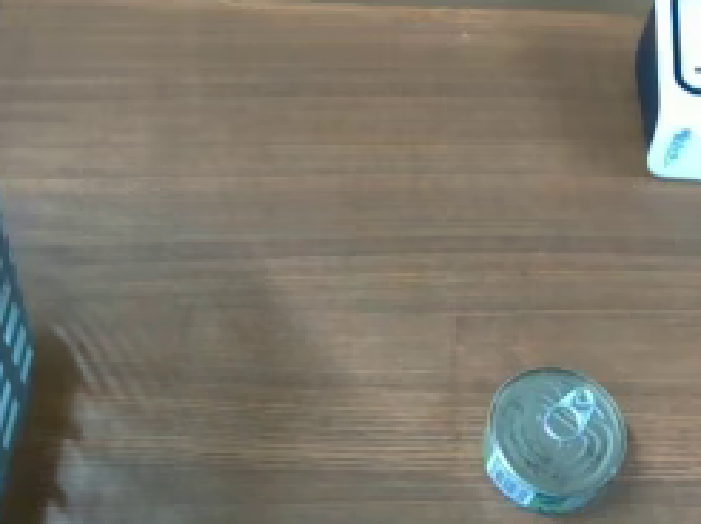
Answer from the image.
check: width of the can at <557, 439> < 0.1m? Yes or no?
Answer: Yes.
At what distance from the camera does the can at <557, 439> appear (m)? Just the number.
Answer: 0.501
